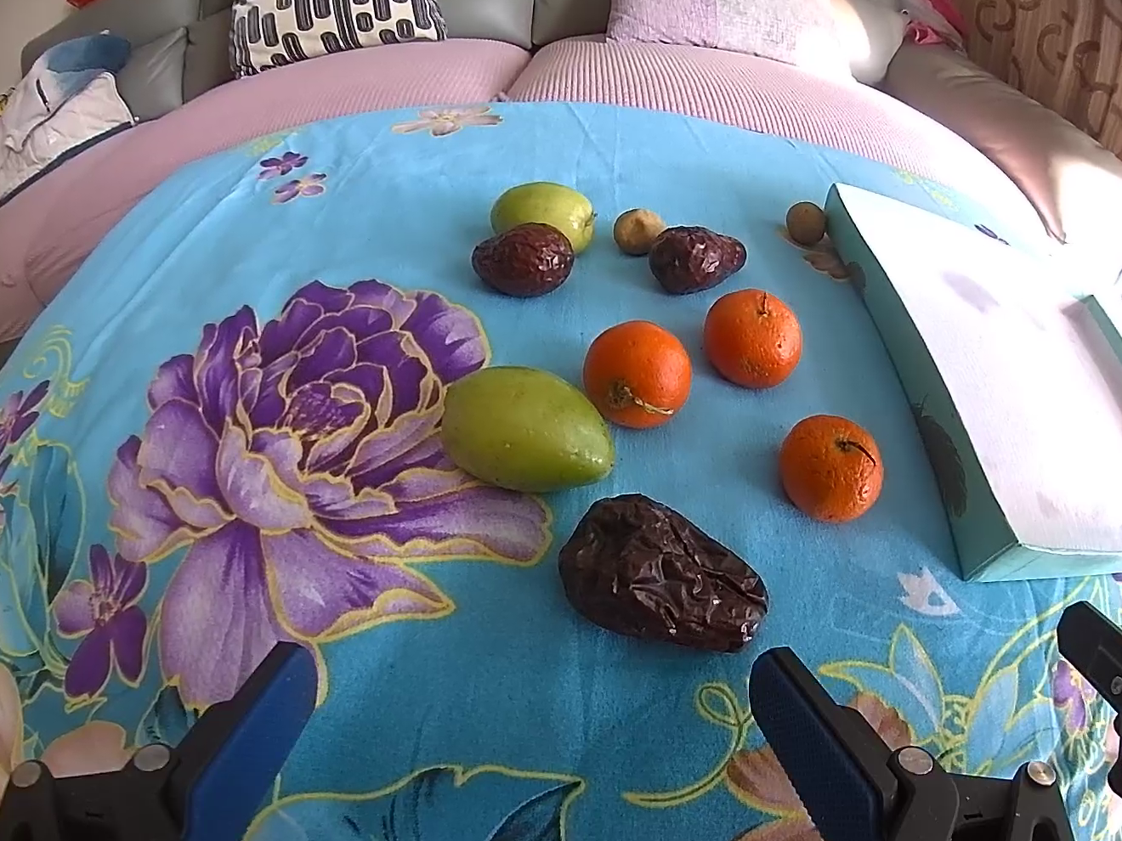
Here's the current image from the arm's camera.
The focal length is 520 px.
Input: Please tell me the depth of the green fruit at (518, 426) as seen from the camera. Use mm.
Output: 144 mm
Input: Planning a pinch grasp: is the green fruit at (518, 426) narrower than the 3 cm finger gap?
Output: No
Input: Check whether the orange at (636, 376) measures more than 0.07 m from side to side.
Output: No
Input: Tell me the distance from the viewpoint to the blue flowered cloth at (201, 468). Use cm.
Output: 16.6 cm
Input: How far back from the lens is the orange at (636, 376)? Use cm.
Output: 15.8 cm
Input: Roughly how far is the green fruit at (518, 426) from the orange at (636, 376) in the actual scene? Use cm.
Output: 4.3 cm
